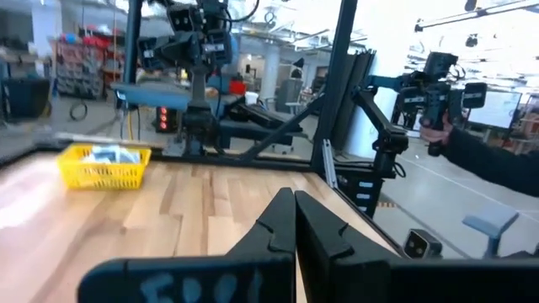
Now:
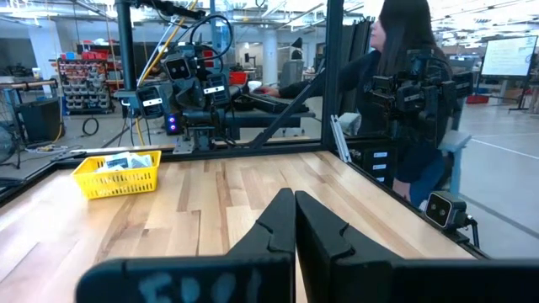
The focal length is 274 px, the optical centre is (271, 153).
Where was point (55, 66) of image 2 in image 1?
[52, 45]
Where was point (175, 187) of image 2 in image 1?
[160, 188]
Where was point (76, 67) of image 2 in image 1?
[74, 50]
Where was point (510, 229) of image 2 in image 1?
hidden
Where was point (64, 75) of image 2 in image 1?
[61, 56]
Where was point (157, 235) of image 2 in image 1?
[135, 235]
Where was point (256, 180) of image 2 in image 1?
[242, 192]
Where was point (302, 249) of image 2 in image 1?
on the gripper
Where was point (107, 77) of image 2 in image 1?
[105, 65]
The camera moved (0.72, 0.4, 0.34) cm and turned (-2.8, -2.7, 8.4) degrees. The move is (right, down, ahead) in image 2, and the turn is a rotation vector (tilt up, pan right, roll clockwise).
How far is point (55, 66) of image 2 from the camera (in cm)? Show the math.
In image 1: (52, 45)
Lens distortion: small
With the camera's turn undone = (52, 45) rotated by (2.8, 2.7, -8.4) degrees = (55, 65)
Shift in y = 65 − 66 = -1 px, too small to triangulate
Depth by eye ≈ 321.7 cm
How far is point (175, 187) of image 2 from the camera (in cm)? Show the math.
In image 1: (160, 188)
Lens distortion: small
With the camera's turn undone = (160, 188) rotated by (2.8, 2.7, -8.4) degrees = (181, 189)
Shift in x = 181 − 175 = 6 px, too small to triangulate
Depth by eye ≈ 44.9 cm
